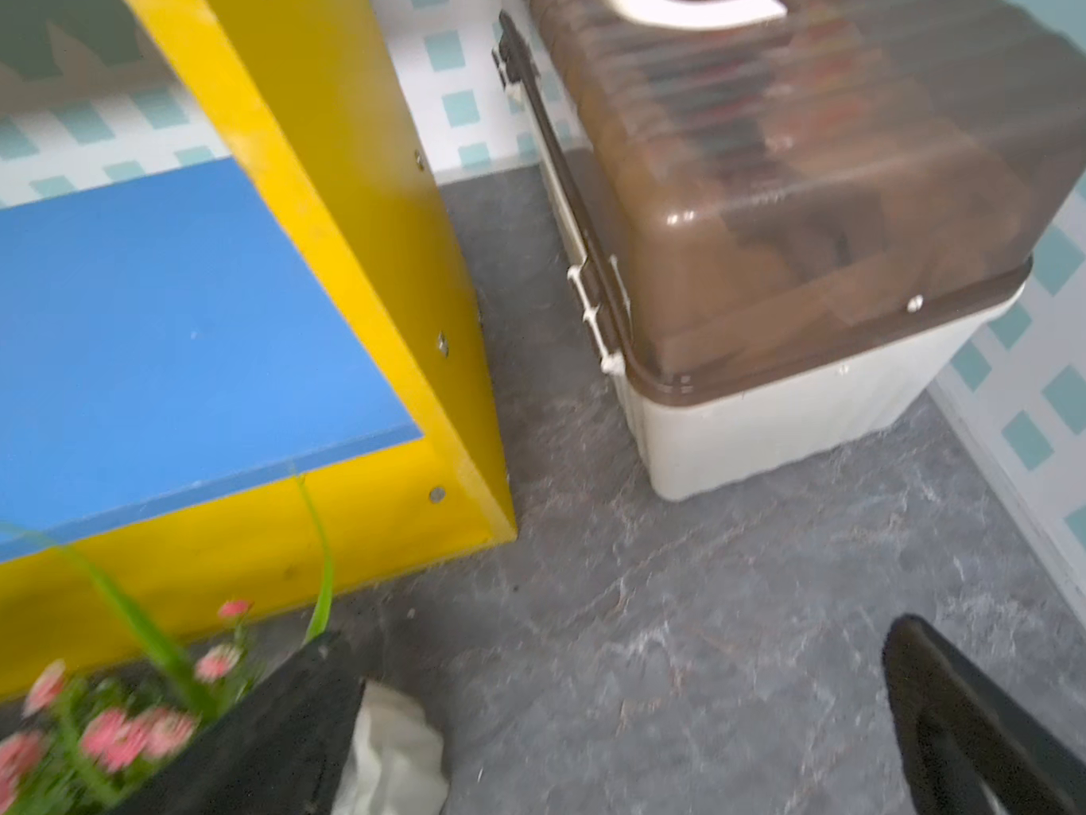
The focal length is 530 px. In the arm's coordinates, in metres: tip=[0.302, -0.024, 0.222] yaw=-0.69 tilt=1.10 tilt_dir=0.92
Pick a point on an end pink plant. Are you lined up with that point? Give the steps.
End pink plant: at (48, 687)
Spot straight below the gripper: (643, 751)
Gap right in the image ≈ -0.166 m
Gap up in the image ≈ 0.004 m
Image right, in the arm's axes = (cos(yaw), sin(yaw)) = (cos(-0.69), sin(-0.69)) = (0.771, -0.637)
Image up, in the arm's axes = (-sin(yaw), cos(yaw)) = (0.637, 0.771)
Move = gap right × image right + gap up × image up = -0.166 × (0.771, -0.637) + 0.004 × (0.637, 0.771) = (-0.125, 0.109) m
Goal = tip + move = (0.302, -0.024) + (-0.125, 0.109) = (0.177, 0.085) m
Length of the move = √((-0.125)² + 0.109²) = 0.166 m
Lined up (within 0.02 m)? 0.166 ≥ 0.02, so no
